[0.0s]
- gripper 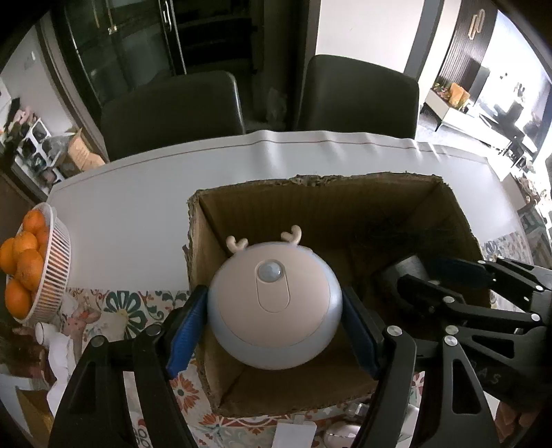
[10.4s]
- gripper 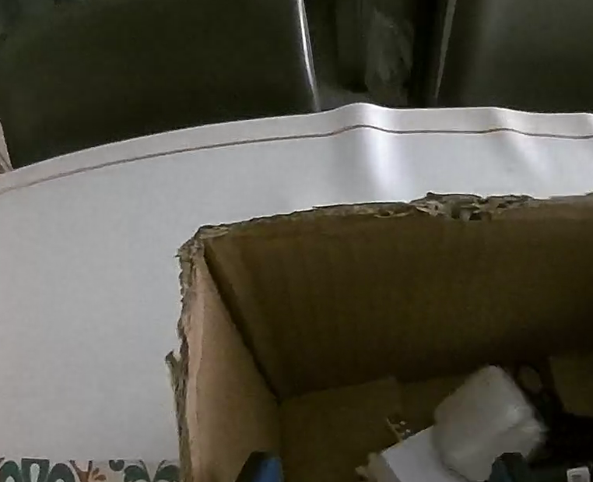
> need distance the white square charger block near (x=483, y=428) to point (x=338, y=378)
About 81 mm
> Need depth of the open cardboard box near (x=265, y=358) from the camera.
About 216 mm
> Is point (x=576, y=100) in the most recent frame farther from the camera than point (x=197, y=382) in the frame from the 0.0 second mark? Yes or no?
Yes
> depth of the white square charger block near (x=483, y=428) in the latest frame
About 192 mm
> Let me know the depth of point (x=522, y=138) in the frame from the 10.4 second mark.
About 387 mm
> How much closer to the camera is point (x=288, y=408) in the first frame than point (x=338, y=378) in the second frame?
155 mm
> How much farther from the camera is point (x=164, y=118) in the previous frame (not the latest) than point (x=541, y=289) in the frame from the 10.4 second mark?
191 mm
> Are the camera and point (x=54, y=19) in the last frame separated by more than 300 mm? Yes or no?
Yes
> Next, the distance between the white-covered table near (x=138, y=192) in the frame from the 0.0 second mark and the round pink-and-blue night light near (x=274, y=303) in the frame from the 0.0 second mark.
About 367 mm
